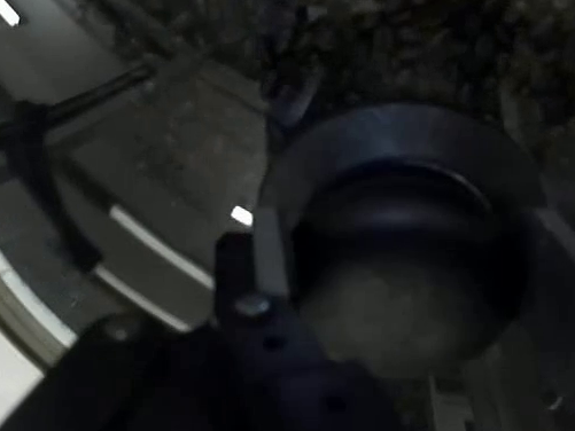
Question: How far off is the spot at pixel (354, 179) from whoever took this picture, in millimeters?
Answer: about 167 mm

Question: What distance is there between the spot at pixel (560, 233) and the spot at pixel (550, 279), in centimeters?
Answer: about 1.0 cm

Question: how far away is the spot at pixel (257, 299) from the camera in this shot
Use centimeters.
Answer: about 12.9 cm

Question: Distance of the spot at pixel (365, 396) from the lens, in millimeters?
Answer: about 100 mm

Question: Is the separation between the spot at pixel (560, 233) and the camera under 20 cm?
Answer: yes

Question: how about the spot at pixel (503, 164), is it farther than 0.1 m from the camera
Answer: yes

